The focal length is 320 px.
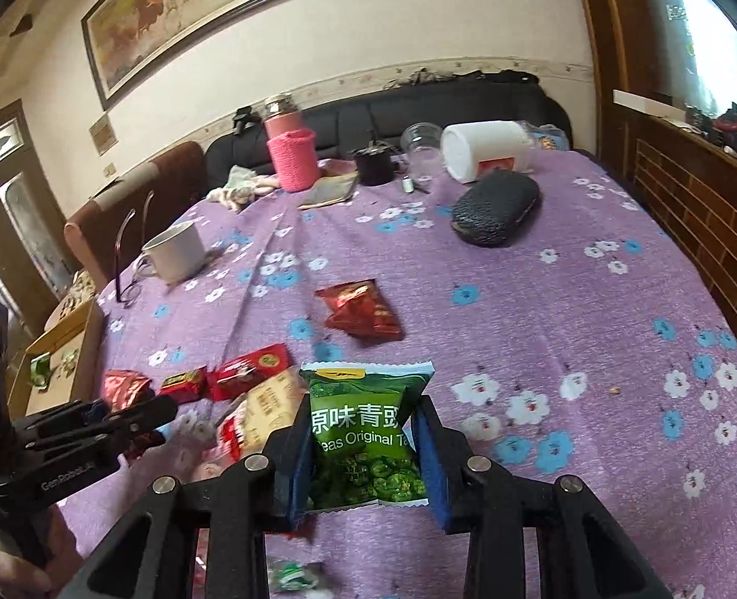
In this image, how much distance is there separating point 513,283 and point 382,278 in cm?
11.6

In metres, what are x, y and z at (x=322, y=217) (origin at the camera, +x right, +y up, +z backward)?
(-0.063, 0.113, -0.421)

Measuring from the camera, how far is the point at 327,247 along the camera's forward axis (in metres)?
0.351

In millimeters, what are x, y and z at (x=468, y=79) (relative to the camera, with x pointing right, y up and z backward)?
(469, 1044, -1168)

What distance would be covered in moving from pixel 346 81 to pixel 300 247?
4.845 ft

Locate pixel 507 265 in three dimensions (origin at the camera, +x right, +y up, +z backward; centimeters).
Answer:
(12.4, 3.2, -26.1)

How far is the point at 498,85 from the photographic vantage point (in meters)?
1.102

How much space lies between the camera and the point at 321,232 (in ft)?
1.261

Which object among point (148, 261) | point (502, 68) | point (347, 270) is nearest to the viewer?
point (347, 270)

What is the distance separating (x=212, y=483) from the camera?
68 millimetres

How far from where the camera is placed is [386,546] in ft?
0.399

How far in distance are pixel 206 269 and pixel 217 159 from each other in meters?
1.450

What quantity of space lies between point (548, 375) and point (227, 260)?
1.299ft

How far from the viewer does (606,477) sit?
0.114 m

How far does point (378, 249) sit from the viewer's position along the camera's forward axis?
325mm

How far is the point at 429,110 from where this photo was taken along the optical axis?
48.15 inches

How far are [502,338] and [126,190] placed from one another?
1.688 meters

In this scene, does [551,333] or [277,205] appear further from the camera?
[277,205]

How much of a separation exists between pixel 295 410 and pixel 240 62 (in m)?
1.941

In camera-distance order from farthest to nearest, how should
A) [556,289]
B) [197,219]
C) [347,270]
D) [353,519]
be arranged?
1. [197,219]
2. [347,270]
3. [556,289]
4. [353,519]

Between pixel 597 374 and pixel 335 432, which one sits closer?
pixel 335 432

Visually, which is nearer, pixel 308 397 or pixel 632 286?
pixel 308 397

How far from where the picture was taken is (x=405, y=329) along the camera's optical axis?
0.768ft
